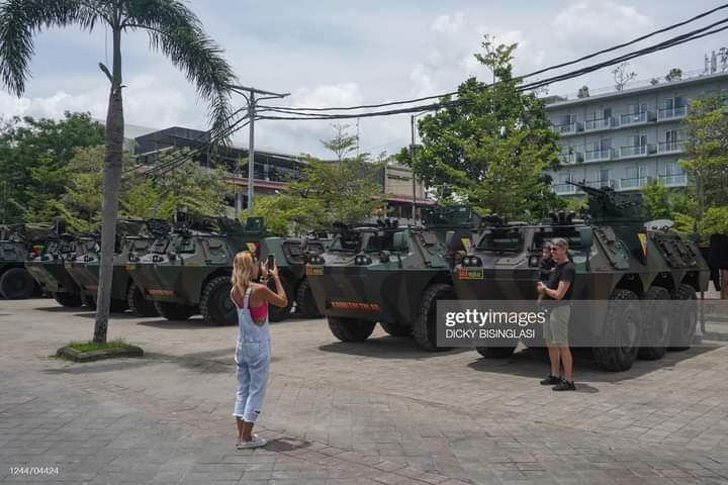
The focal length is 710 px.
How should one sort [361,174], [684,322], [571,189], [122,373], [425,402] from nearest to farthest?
[425,402]
[122,373]
[684,322]
[361,174]
[571,189]

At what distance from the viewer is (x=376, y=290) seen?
410 inches

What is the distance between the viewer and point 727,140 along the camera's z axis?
949 inches

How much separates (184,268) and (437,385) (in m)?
7.18

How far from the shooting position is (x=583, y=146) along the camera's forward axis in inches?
1946

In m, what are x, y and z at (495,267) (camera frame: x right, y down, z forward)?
(1.70, 0.32, 9.16)

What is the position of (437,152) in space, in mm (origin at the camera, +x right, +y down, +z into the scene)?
(2789, -3443, 27000)

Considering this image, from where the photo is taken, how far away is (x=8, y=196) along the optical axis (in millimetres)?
32906

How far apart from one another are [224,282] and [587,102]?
4030 cm

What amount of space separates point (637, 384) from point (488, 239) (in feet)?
9.29

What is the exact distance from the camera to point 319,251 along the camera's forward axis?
53.8 ft

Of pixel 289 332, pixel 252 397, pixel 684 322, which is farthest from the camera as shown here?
pixel 289 332

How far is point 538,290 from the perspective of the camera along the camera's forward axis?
793 cm

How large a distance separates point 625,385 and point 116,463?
568 cm

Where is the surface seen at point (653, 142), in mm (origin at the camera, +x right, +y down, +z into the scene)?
(18754, -6448, 45938)

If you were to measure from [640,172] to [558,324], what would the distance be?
4241cm

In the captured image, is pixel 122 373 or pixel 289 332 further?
pixel 289 332

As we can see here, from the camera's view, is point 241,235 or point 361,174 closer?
point 241,235

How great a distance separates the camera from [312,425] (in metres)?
6.24

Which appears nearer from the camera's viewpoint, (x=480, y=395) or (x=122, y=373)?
(x=480, y=395)

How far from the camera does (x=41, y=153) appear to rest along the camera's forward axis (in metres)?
33.0

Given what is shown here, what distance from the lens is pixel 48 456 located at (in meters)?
5.25

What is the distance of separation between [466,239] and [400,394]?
4.69m
